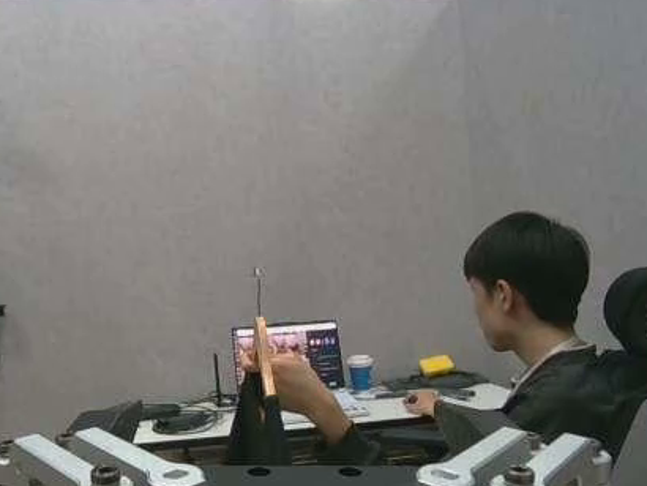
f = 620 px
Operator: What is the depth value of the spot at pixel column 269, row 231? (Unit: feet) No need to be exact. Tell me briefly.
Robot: Approximately 7 ft.
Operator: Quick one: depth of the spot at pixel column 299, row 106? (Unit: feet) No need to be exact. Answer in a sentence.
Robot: It's 7 ft away.
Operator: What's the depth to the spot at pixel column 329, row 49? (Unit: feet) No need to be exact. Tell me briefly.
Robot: About 7 ft from the camera.
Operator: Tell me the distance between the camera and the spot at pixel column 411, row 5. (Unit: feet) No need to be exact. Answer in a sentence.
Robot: That's 8 ft.
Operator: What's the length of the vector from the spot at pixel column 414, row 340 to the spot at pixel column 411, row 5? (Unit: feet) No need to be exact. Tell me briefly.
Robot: ~4 ft
